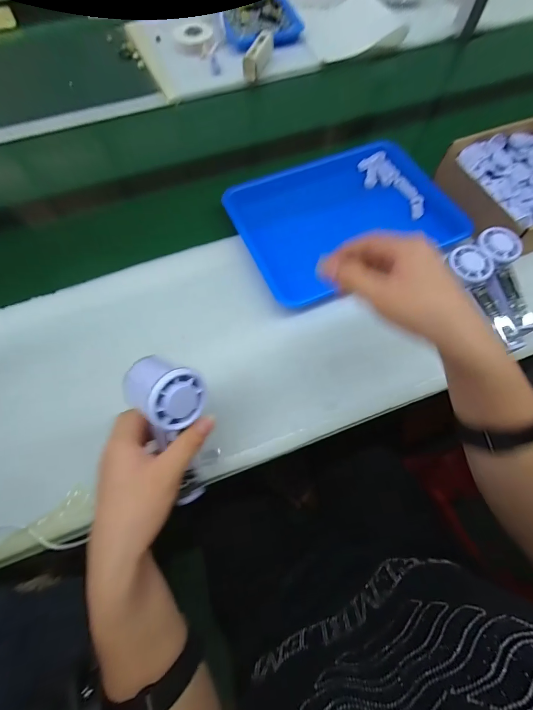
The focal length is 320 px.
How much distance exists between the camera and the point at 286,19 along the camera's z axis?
75.8cm

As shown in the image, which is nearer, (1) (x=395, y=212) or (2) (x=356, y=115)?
(1) (x=395, y=212)

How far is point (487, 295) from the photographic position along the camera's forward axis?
435 millimetres

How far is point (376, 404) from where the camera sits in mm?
416

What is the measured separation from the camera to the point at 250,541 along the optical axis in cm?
72.5

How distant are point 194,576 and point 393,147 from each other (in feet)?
2.91

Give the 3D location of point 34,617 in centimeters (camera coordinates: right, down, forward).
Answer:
(-33.1, 37.6, 45.8)

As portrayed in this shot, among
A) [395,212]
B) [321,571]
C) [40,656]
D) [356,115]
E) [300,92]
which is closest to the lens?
[40,656]

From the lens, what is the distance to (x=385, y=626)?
306 millimetres

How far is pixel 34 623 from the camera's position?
0.45 m

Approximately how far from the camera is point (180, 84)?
0.69m

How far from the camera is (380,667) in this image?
26.6cm

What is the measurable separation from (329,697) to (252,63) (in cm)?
98.4

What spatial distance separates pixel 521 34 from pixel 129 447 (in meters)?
1.26

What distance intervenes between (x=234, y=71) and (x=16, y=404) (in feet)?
2.56

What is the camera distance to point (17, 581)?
1.476 ft

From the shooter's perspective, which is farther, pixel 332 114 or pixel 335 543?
pixel 332 114

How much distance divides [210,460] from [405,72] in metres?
1.08

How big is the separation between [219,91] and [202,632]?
3.588 feet

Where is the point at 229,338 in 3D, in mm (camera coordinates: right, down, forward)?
(-53, -23, 457)

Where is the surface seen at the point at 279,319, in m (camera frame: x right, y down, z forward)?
(0.019, -0.050, 0.461)

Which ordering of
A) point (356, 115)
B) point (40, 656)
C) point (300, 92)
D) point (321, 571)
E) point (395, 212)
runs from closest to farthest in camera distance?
point (40, 656), point (395, 212), point (321, 571), point (300, 92), point (356, 115)
